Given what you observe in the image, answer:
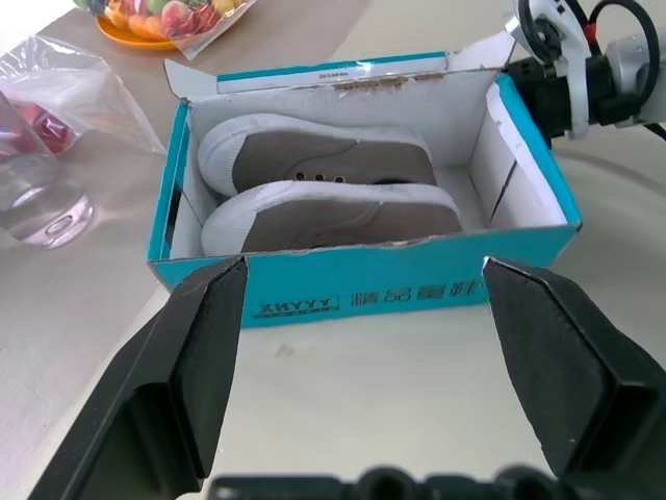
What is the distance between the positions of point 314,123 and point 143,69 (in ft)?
0.80

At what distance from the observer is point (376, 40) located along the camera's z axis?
16.78 inches

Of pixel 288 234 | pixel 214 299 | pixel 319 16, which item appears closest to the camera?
pixel 214 299

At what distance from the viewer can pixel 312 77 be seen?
0.28m

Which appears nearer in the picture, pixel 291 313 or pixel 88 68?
pixel 291 313

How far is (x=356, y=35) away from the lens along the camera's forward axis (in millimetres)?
431

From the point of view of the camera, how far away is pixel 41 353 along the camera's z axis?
252mm

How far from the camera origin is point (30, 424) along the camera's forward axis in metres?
0.23

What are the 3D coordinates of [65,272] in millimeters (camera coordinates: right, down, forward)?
(-189, 15, 285)

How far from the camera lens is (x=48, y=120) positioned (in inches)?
11.48

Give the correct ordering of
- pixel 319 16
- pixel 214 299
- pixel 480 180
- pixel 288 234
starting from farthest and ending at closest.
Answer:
1. pixel 319 16
2. pixel 480 180
3. pixel 288 234
4. pixel 214 299

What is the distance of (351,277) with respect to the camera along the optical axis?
214 millimetres

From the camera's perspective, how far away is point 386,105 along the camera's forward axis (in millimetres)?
269

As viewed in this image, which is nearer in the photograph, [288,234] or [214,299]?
[214,299]

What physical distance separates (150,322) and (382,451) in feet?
0.57

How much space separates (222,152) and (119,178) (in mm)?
130

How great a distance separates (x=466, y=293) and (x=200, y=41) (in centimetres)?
34.1

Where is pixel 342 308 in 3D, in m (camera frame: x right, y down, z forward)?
(0.006, 0.034, 0.242)

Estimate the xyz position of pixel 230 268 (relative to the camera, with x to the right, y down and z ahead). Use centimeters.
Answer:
(-2.2, 0.4, 8.9)

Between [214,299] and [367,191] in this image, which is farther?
[367,191]

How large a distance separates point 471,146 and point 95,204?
0.29 meters

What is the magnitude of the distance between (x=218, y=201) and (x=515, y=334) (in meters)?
0.23

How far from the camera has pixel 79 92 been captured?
32.2cm
